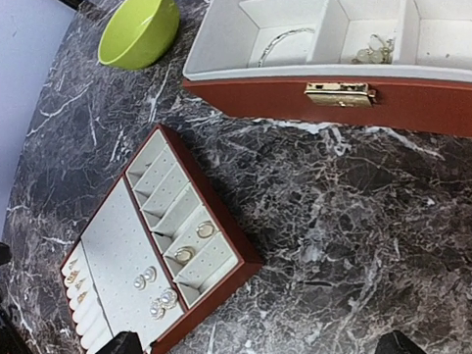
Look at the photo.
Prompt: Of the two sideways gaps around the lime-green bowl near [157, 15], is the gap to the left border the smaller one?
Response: Yes

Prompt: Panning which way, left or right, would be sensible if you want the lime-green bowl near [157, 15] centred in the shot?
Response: Left

